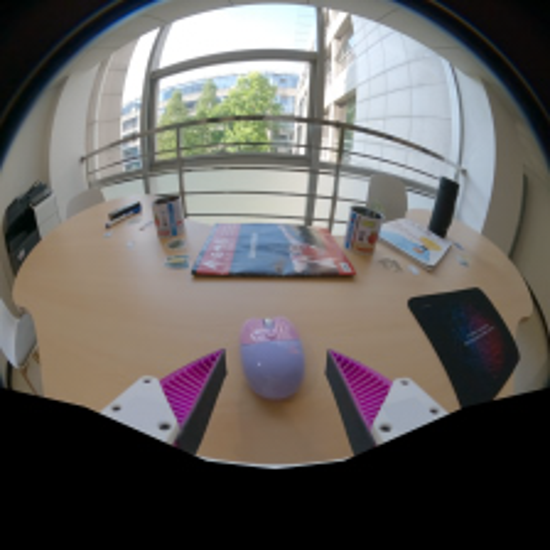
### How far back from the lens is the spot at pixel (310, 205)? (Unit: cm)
173.0

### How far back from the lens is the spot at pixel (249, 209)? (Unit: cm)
177.4

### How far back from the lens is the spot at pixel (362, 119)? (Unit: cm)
135.3

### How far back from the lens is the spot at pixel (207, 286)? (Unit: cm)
32.0

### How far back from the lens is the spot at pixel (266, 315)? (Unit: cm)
27.9

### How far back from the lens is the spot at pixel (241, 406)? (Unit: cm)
17.8

